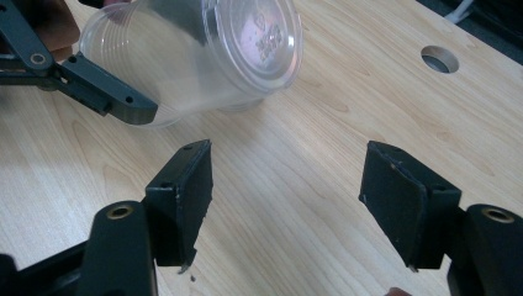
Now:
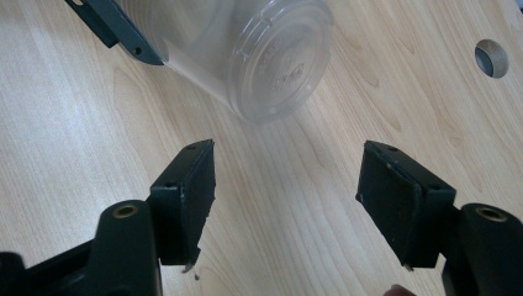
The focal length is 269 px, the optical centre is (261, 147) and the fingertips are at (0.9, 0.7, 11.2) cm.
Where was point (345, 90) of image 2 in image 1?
[320, 123]
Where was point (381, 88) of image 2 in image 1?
[352, 111]
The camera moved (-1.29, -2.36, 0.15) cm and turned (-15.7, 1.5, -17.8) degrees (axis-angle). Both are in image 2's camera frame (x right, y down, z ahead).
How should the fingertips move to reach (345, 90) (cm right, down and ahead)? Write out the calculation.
Same point in image 1: (320, 123)
Lens distortion: small
Corrected for the turn = (320, 123) rotated by (15.7, -1.5, 17.8) degrees = (332, 66)
Shift in y = 66 − 90 = -24 px
Pixels from centre = 66 − 147 = -81 px
Depth = (focal length × move down − pixels from centre × move ahead) / shift = (269 × (-2.36) − (-81) × 0.15) / (-24) = (-634.84 − (-12.15)) / (-24) = -622.69 / (-24) = 25.9 cm
Right of the camera = (x − centre x) × depth / focal length = (345 − 261) × 25.9 / 269 = 8.1 cm
Down from the camera = (y − centre y) × depth / focal length = (90 − 147) × 25.9 / 269 = -5.5 cm
From the fingertips = (right, down, depth) − fingertips = (8.1, -5.5, 25.9) − (0.9, 0.7, 11.2) = (7.2, -6.2, 14.7) cm
Would closing now pinch that exact spot? no
